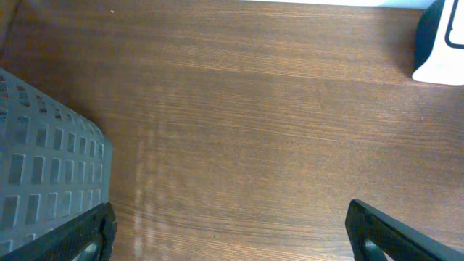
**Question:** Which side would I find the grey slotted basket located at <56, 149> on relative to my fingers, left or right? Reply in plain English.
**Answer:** Left, that's it.

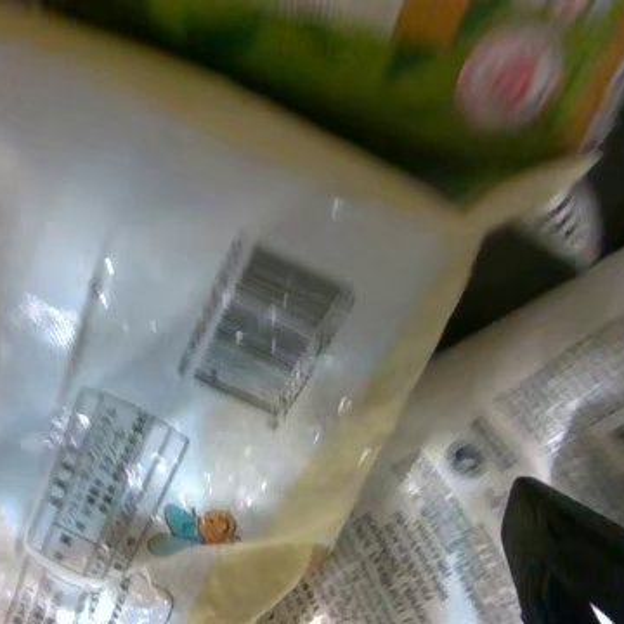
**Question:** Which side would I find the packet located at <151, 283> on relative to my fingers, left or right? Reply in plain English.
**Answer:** Left, that's it.

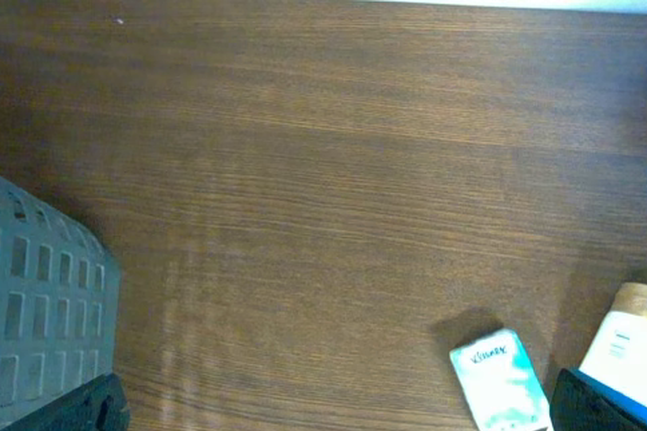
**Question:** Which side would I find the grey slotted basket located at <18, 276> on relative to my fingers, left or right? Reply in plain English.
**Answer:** Left, that's it.

